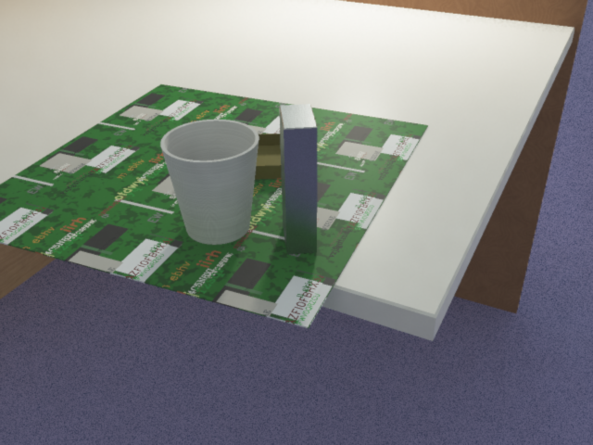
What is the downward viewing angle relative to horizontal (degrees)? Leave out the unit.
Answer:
33
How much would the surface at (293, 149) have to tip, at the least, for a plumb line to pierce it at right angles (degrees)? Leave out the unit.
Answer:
90
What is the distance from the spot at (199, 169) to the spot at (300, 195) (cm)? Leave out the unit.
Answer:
8.8
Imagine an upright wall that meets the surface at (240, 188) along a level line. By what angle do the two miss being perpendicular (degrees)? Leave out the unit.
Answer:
82
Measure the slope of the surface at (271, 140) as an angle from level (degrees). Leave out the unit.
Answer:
88
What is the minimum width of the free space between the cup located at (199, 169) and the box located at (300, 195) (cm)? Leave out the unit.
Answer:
1.9
